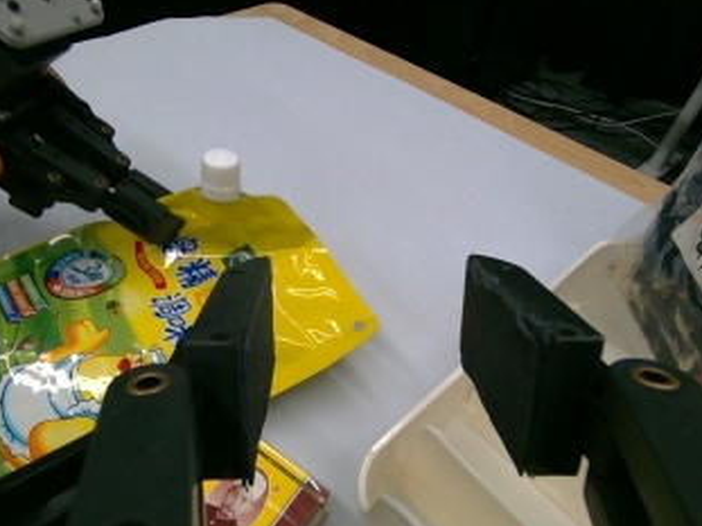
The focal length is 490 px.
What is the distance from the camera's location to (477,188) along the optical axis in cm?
39.8

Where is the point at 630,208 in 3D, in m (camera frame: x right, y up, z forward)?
(0.220, 0.043, 0.396)

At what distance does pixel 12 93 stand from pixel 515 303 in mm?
253

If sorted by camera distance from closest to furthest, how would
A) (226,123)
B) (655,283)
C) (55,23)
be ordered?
(55,23), (655,283), (226,123)

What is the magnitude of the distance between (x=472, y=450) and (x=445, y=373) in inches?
1.80

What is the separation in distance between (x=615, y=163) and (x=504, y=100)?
5.125 ft

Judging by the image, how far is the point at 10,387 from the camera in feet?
0.738

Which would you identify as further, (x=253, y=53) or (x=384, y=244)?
(x=253, y=53)

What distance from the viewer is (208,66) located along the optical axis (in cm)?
50.3

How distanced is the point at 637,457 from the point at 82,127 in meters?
0.287

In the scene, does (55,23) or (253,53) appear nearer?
(55,23)

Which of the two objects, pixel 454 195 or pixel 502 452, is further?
pixel 454 195

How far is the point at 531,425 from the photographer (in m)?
0.075

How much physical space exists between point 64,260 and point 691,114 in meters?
1.688

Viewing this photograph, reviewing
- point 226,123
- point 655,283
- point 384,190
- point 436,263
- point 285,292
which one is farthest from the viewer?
point 226,123

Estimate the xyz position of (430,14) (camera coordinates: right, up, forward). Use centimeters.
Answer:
(24.3, 76.8, 151.8)

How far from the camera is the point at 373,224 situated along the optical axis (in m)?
0.358

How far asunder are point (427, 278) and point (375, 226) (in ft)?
0.190

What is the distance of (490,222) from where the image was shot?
37.0 cm

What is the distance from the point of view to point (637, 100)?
1945 mm

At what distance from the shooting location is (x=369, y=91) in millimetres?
494

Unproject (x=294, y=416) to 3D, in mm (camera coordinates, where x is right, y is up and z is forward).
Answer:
(-29, -79, 252)

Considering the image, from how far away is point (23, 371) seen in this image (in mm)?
230
